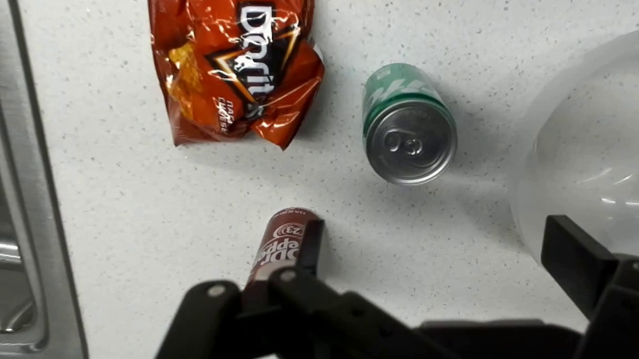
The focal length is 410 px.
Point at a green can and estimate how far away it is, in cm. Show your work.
Position in the image: (407, 126)
Edges: (362, 128), (454, 119)
Size in the image = sqrt((454 - 362)^2 + (128 - 119)^2) = 92 px
Real size ≈ 5.2 cm
Depth = focal length * real size / size in the image = 410 * 5.2 / 92 = 23.2 cm
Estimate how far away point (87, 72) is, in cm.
32.1
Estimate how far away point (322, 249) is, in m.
0.40
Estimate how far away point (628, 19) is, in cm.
29.6
